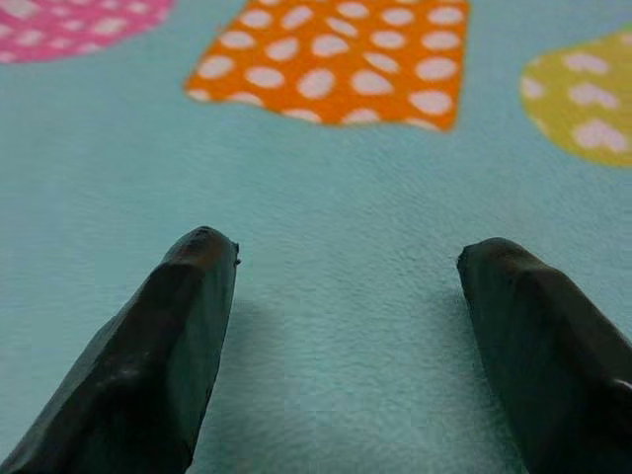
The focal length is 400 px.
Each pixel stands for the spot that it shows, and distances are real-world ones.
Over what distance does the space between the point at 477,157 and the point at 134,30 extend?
0.210 meters

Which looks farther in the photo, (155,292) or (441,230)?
(441,230)

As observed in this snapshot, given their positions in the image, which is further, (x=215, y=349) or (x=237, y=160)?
(x=237, y=160)

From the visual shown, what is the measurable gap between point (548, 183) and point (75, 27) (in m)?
0.271

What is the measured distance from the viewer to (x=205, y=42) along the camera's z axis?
0.735ft

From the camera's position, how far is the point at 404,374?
10.8cm

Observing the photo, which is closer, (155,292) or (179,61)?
(155,292)

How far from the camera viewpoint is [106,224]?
0.479 feet

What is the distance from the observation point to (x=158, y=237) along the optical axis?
141 millimetres

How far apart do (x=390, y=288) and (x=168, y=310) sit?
76 millimetres

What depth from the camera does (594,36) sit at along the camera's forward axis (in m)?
0.213

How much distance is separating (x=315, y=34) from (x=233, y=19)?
5.5 cm

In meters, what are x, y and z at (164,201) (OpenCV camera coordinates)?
(-0.058, -0.011, 0.151)

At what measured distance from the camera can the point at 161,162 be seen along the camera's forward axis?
164mm

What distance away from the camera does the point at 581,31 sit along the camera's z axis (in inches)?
8.55

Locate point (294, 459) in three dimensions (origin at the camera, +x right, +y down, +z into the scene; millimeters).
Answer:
(-5, 56, 98)

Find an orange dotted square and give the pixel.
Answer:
(336, 60)

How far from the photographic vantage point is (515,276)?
3.02 inches
